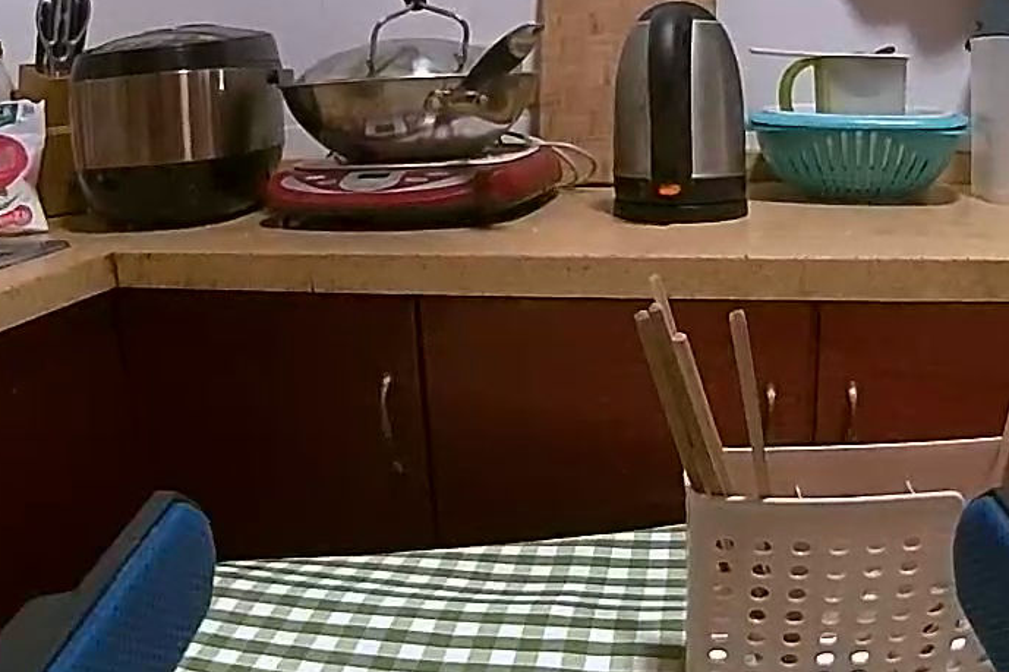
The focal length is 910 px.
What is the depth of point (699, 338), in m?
0.794
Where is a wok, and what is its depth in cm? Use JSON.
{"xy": [412, 103], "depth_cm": 98.0}
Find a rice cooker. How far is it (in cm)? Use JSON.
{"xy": [170, 123], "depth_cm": 97.6}
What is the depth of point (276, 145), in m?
1.122
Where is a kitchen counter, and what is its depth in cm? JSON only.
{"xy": [662, 242], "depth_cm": 83.5}
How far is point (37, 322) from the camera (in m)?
0.761
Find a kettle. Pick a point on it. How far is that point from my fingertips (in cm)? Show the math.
Where the fingertips would meet: at (583, 484), depth ≈ 13.1 cm
Kettle: at (678, 131), depth ≈ 91.3 cm
Ahead = object depth - fingertip depth = 91.3 - 13.1 = 78.2 cm
Right of the fingertips ≈ 9.6 cm
Down from the fingertips ≈ -15.5 cm
Straight-line distance = √(ahead² + right² + down²) = √(78.2² + 9.6² + (-15.5)²) = 80.3 cm
